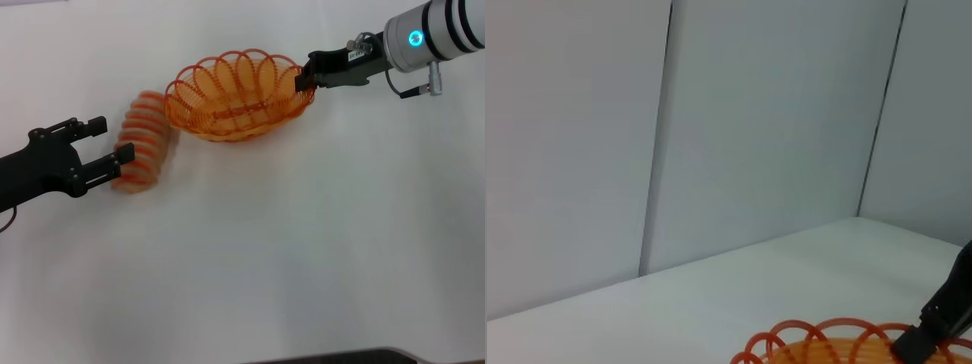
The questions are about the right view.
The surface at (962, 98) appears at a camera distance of 87.1 cm.
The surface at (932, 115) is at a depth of 89.2 cm.
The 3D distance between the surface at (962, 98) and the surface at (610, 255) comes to 49.8 cm.
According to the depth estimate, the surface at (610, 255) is 57.2 cm from the camera.
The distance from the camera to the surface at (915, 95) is 89.8 cm.
